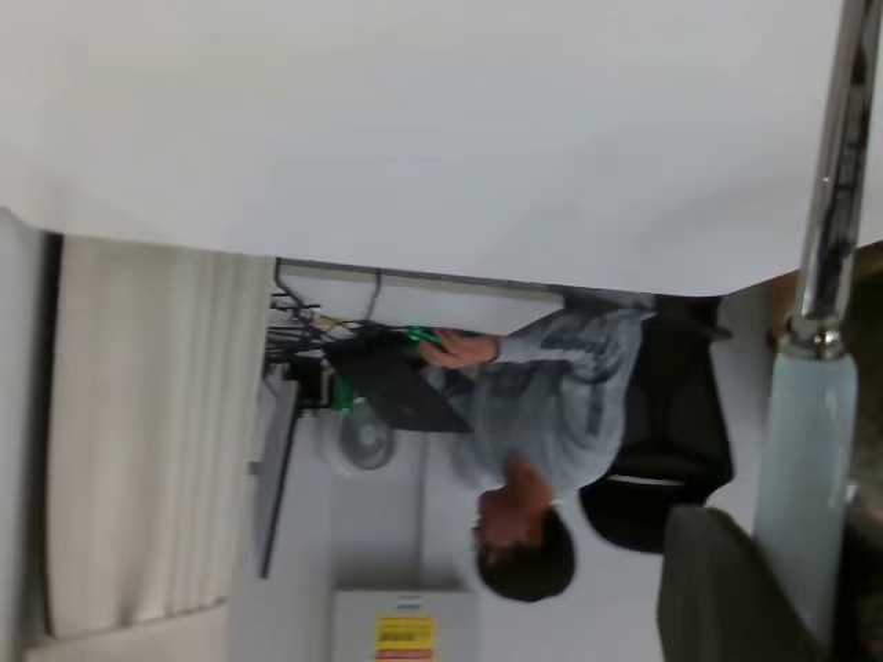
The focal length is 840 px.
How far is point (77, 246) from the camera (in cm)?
72.8
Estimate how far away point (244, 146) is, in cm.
47.5
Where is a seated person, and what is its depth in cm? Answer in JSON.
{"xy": [552, 429], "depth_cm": 186.2}
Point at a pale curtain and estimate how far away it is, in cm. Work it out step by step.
Pixel: (140, 429)
Edge pixels: (50, 436), (250, 453)
Apparent span = sqrt((250 - 50)^2 + (453 - 436)^2) = 201 px
True span ≈ 18.3 cm
Distance = focal length * true span / apparent span = 840 * 18.3 / 201 = 76.5 cm
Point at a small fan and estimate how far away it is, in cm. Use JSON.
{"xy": [362, 444], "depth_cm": 291.8}
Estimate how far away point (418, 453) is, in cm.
301.6
